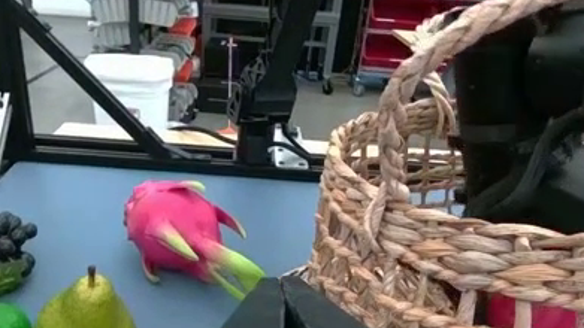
(1) If we only count the gripper's forward direction, how far is the apple near (553, 325) from the fingertips, in cm? Round it.
Solution: Approx. 8 centimetres
(2) Need to know: does aligning with the apple near (553, 325) require a leftward move of the jaws?
Solution: No
